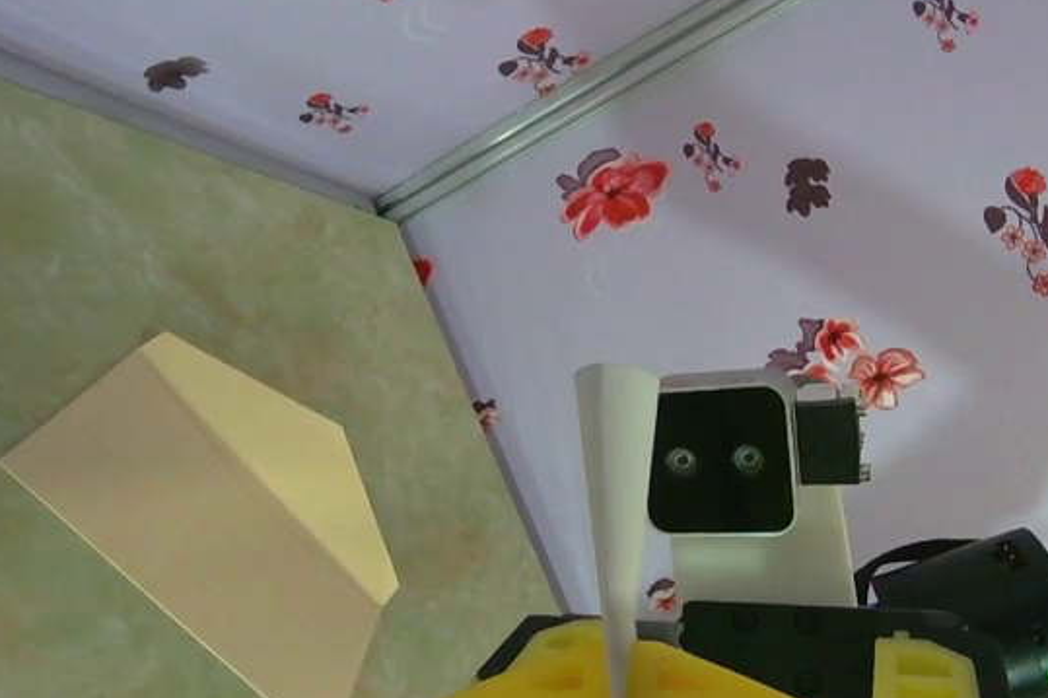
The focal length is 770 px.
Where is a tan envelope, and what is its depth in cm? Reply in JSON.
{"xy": [205, 514], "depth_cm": 41.1}
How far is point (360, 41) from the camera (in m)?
0.575
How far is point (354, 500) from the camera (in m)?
0.502
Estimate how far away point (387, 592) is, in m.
0.519
